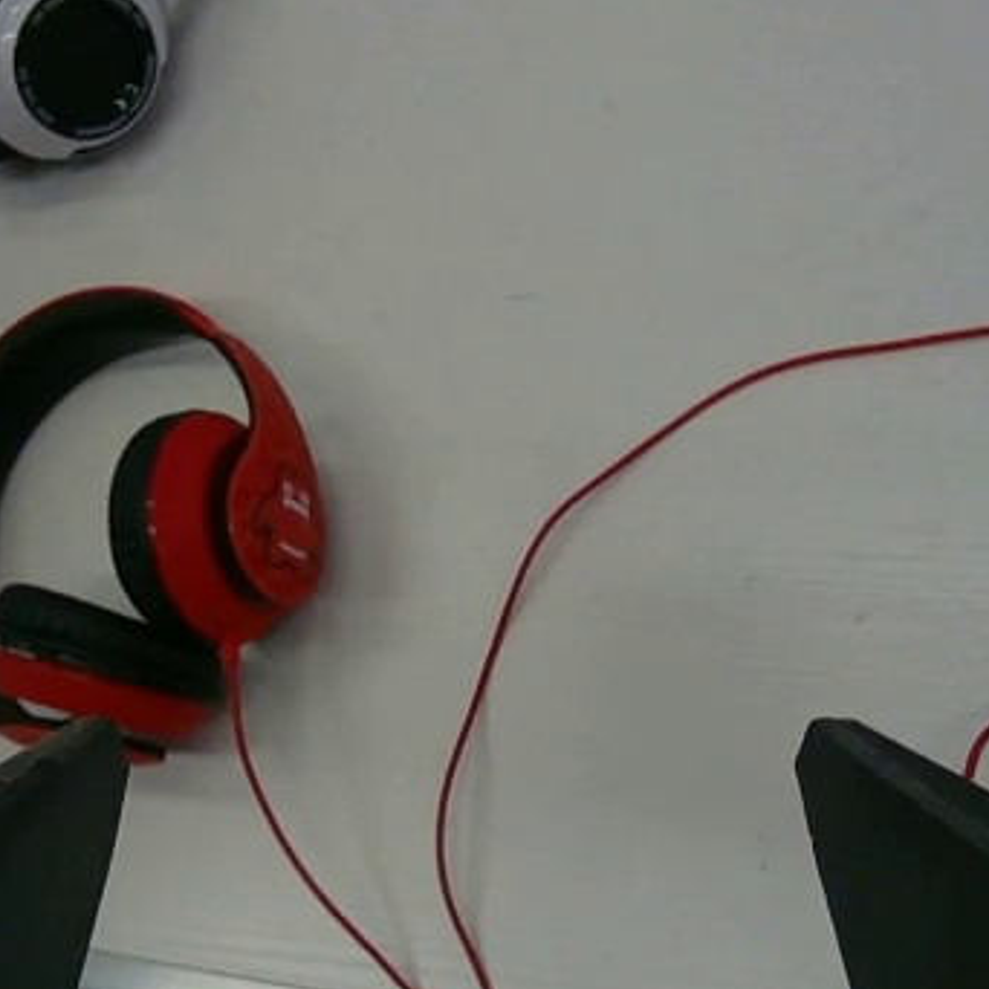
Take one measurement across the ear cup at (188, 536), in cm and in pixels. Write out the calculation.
Real size: about 8.1 cm
Endpoints: (165, 416), (209, 643)
Size in pixels = sqrt((209 - 165)^2 + (643 - 416)^2) = 231 px
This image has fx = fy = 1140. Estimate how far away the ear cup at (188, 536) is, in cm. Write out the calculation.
Depth = focal length * real size / size in pixels = 1140 * 8.1 / 231 = 40.0 cm
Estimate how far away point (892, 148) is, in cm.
41.6
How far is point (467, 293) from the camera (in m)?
0.46
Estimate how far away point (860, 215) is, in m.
0.41
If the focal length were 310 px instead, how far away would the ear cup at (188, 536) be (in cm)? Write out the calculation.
Depth = focal length * real size / size in pixels = 310 * 8.1 / 231 = 10.9 cm
